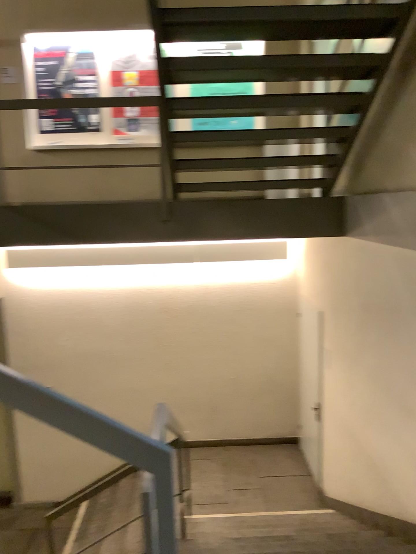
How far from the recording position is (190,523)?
3.76 meters

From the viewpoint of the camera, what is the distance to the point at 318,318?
14.5 ft

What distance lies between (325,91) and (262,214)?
1201mm

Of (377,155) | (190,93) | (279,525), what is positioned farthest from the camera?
(377,155)

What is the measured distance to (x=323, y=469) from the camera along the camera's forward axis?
420 cm

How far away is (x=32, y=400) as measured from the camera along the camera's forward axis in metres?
1.19

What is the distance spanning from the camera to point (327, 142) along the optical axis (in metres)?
3.55

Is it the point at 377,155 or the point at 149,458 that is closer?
the point at 149,458

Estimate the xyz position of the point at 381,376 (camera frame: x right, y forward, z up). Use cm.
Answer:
(146, 385, -88)

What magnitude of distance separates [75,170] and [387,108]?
258 cm

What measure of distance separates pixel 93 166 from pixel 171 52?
4.94 ft

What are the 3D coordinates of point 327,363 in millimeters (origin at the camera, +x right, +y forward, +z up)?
(1024, 3930, -791)

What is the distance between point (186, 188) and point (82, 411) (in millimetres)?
2981

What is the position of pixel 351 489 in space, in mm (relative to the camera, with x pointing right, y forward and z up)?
(1105, 3539, -1677)

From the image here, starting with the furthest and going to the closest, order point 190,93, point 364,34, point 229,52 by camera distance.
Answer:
point 190,93, point 229,52, point 364,34

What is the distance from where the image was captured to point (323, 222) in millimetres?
4098

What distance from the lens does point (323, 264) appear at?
410cm

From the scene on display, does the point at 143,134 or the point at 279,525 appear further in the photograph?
the point at 143,134

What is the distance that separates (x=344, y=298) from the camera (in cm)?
369

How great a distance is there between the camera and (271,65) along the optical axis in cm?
284

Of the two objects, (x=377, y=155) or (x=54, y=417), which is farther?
(x=377, y=155)

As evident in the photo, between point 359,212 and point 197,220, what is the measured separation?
4.60 feet

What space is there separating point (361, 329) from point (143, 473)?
291 centimetres
